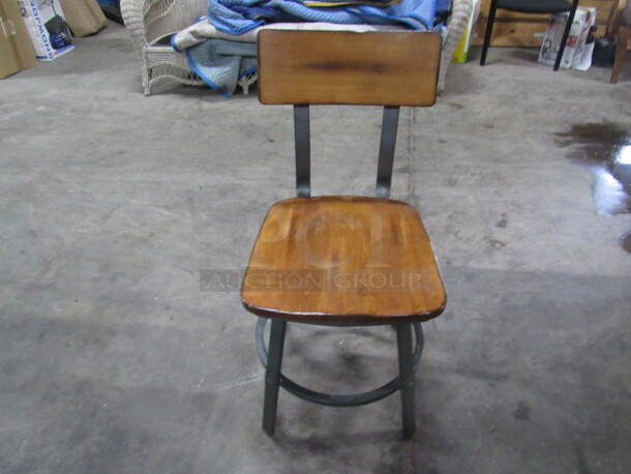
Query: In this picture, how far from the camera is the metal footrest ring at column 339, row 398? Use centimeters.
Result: Approximately 137.3 cm.
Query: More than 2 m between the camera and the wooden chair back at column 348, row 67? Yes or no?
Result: No.
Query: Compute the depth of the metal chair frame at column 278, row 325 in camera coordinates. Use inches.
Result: Approximately 51.3 in.
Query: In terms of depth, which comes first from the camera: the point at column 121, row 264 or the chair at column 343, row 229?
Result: The chair at column 343, row 229.
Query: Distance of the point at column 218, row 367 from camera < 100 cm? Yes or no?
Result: No.
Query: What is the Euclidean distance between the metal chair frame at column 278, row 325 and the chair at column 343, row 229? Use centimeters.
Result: Approximately 24.7 cm.
